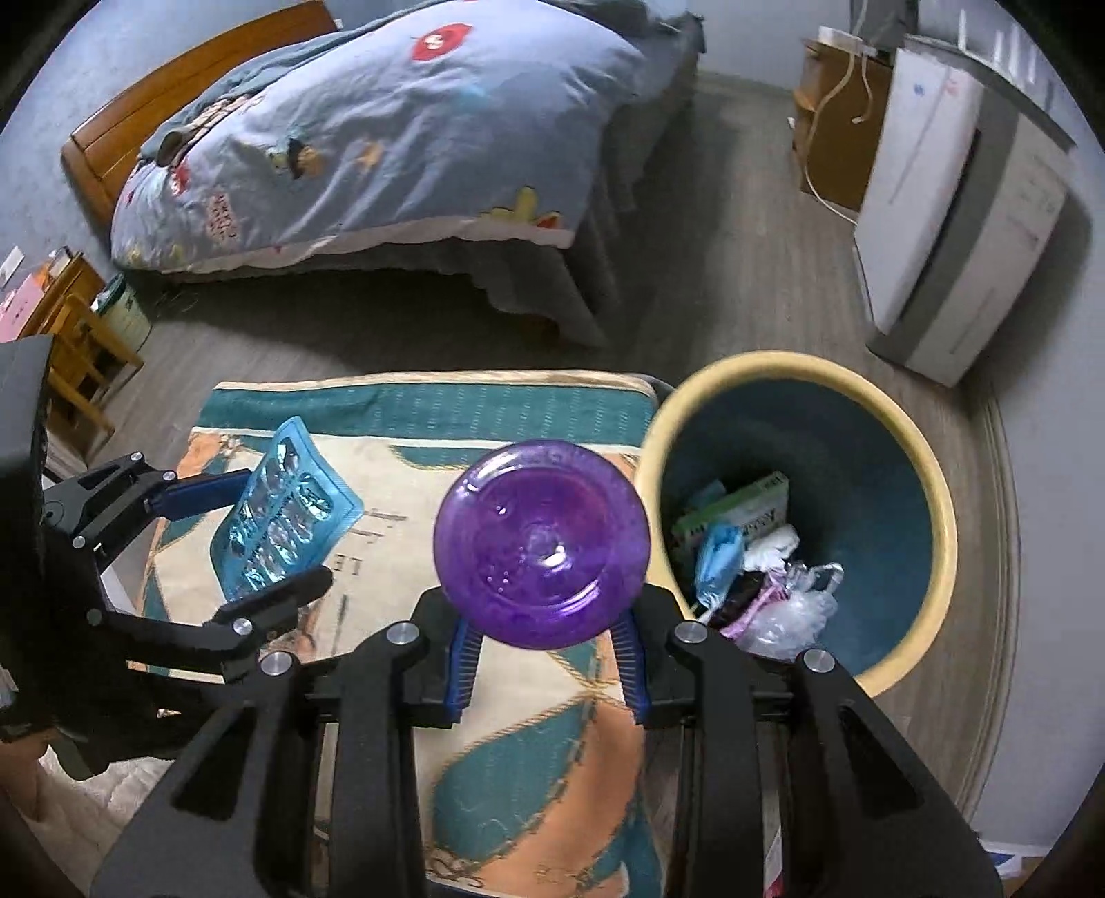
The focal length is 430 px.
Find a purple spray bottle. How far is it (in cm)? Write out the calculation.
Pixel: (543, 546)
Opposite edges: (438, 580), (643, 511)
Apparent span = sqrt((643 - 438)^2 + (580 - 511)^2) = 216 px
True span: about 4.2 cm
Distance = focal length * true span / apparent span = 430 * 4.2 / 216 = 8.4 cm
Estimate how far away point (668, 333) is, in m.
0.666
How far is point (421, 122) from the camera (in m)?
0.328
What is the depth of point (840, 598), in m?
0.330
